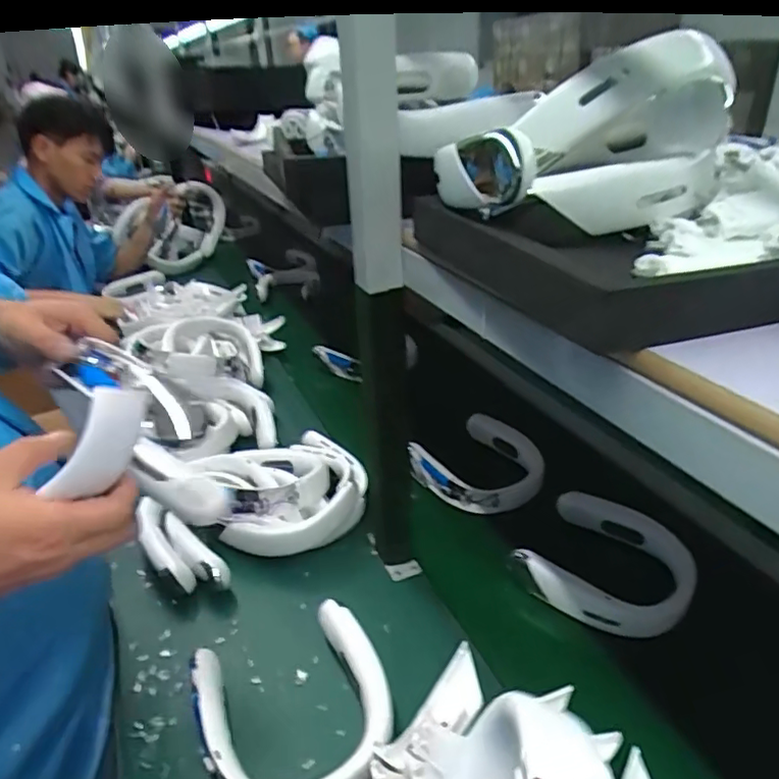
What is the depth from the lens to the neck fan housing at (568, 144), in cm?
46.7
